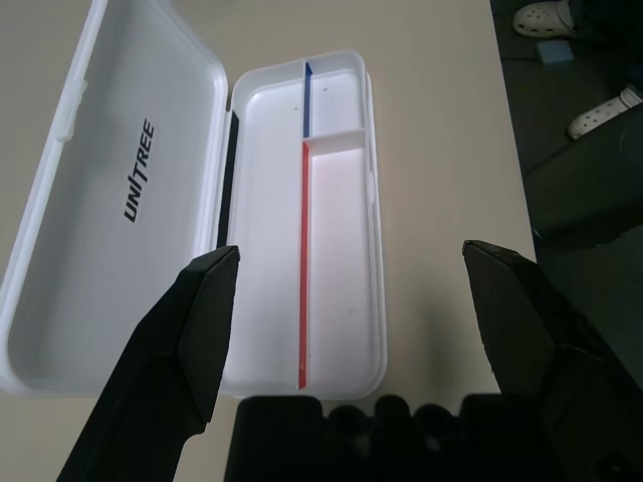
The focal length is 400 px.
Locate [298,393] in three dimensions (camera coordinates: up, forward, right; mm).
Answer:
(-71, 183, -10)

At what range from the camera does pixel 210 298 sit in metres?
0.10

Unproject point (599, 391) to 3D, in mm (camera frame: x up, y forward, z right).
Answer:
(-26, 67, 48)

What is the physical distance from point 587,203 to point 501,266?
1.047 ft

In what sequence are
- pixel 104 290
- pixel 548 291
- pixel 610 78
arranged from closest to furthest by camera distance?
pixel 548 291 < pixel 104 290 < pixel 610 78

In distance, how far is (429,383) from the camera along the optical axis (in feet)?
0.56

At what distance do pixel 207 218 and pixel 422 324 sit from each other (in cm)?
12.5

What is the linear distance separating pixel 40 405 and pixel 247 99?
0.22 m

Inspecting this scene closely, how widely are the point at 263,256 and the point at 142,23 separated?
0.433 ft

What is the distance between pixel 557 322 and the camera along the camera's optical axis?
0.08 metres

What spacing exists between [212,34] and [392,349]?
0.864 ft

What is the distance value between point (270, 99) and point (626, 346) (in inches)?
33.65

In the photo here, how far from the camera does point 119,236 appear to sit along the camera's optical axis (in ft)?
0.55

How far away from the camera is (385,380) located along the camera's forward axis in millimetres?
177

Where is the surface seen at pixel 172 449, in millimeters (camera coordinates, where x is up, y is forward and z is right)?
(-44, 83, -31)

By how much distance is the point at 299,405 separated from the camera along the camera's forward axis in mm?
66

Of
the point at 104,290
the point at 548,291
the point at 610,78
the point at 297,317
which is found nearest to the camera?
the point at 548,291

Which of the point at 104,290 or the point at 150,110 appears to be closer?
the point at 104,290

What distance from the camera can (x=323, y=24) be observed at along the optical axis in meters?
0.28

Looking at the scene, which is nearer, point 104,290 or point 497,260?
point 497,260

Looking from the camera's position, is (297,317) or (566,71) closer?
(297,317)

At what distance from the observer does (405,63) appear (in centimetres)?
24.4

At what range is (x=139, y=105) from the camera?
190mm
